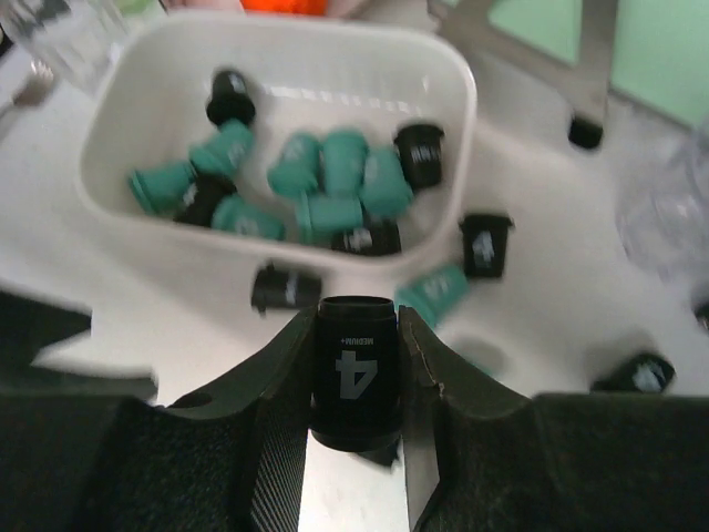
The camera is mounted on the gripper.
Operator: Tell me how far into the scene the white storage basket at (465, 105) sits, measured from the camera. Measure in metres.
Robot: Depth: 0.265 meters.
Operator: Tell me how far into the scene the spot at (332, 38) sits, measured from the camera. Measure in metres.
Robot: Depth: 0.294 meters.
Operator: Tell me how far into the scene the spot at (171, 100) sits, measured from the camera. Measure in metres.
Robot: Depth: 0.346 meters.
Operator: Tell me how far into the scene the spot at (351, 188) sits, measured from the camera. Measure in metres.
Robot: Depth: 0.292 meters.
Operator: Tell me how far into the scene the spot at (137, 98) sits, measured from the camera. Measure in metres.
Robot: Depth: 0.318 meters.
